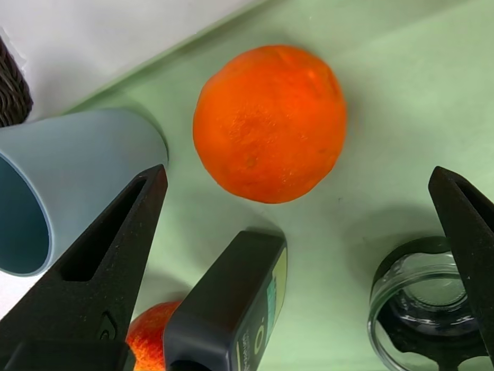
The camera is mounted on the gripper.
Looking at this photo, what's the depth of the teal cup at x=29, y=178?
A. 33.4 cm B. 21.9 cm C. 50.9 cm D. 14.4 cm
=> D
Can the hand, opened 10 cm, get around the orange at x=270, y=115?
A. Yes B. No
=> A
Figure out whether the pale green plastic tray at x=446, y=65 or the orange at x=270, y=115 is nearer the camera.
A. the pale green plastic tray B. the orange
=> B
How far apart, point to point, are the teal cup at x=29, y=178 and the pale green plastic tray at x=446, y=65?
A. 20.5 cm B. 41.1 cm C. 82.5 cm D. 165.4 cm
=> A
